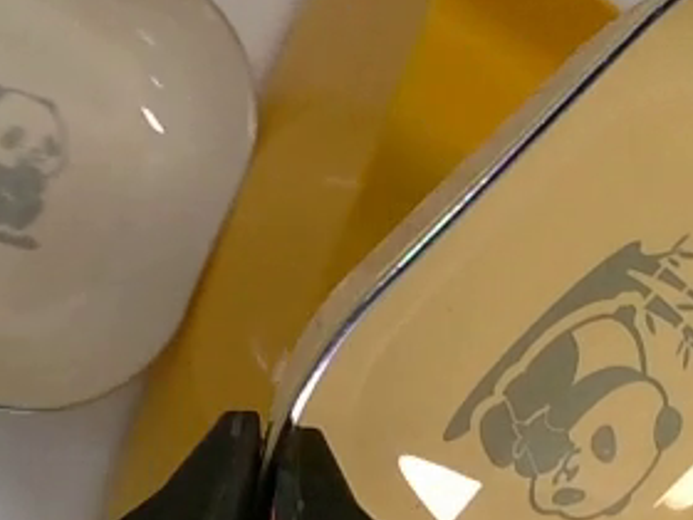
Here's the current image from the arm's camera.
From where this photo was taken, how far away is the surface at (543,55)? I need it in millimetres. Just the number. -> 401
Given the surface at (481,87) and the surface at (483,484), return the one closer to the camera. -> surface at (483,484)
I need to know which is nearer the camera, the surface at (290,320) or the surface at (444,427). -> surface at (444,427)
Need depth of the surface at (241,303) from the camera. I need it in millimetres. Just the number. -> 284
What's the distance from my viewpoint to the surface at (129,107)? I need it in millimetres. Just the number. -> 328
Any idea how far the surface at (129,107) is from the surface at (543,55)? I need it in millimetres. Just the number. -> 171
